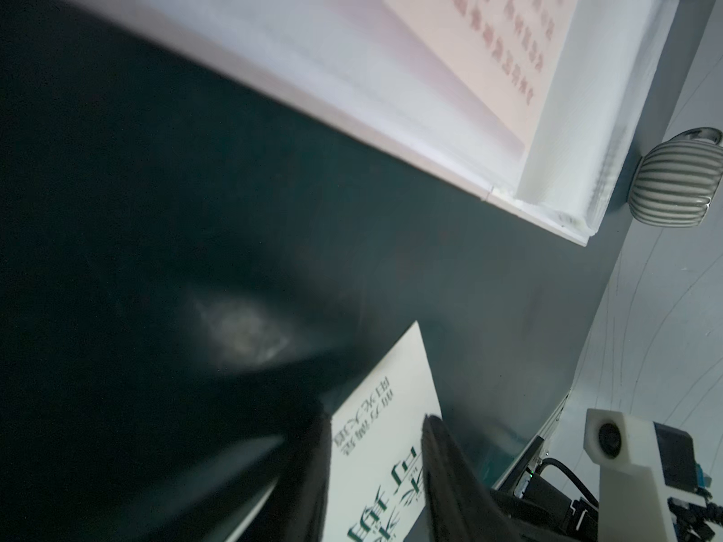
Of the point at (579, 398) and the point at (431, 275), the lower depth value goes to the point at (431, 275).
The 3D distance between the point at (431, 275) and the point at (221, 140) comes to 82 mm.
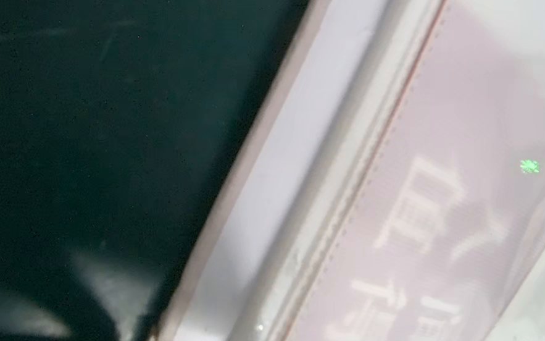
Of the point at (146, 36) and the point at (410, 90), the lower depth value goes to the point at (146, 36).
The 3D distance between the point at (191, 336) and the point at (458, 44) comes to 92 mm.
